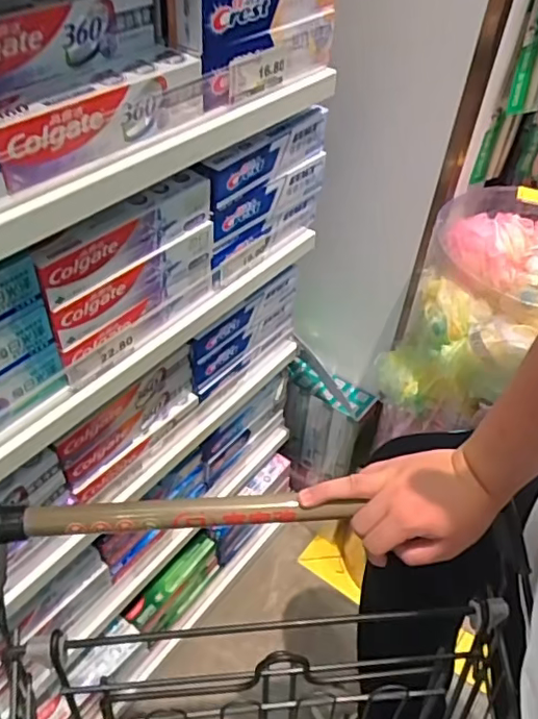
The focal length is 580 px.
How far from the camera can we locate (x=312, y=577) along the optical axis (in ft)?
4.486

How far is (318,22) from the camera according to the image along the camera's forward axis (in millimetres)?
696

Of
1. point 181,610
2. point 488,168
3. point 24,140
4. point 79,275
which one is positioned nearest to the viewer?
point 24,140

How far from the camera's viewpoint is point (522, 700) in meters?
0.462

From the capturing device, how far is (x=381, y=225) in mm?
1146

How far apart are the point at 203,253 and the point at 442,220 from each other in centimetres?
35.0

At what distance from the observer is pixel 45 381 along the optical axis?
597 millimetres

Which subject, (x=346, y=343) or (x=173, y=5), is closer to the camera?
(x=173, y=5)

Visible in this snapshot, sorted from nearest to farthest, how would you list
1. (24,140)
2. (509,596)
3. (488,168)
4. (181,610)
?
(24,140), (509,596), (488,168), (181,610)

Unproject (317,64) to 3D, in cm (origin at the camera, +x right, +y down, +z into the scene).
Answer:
(5.9, -35.3, 72.0)

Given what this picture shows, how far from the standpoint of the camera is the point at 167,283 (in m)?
0.685

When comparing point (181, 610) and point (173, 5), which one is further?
point (181, 610)

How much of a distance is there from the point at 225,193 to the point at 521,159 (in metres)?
0.548

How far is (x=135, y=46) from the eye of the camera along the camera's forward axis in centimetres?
58.0

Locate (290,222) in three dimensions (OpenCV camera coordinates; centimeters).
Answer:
(3.2, -19.5, 85.0)

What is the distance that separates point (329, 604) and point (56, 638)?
3.281ft

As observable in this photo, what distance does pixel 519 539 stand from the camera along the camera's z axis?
0.543 metres

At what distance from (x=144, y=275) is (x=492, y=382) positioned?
0.481 m

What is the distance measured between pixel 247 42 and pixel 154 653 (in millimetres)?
1022

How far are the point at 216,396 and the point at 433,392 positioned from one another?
0.335m

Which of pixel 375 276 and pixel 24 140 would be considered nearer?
pixel 24 140

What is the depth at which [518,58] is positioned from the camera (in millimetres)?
797

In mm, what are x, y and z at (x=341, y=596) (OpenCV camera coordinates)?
(173, 563, 1355)
